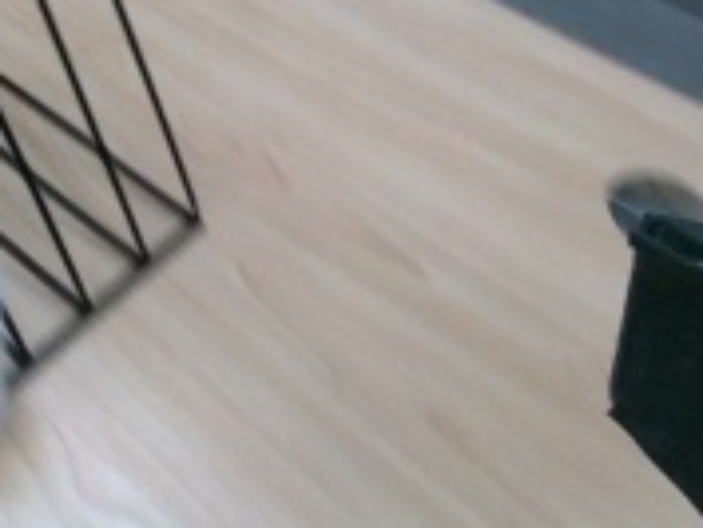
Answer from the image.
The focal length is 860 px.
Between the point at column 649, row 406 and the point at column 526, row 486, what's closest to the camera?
point at column 649, row 406
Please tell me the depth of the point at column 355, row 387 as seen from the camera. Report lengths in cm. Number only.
32.7
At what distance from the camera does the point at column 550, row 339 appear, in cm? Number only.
35.8
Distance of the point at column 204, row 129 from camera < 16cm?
no
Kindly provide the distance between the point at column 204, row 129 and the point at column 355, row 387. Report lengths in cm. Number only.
14.0
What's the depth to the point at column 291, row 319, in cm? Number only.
33.8
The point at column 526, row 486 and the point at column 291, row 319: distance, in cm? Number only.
10.0
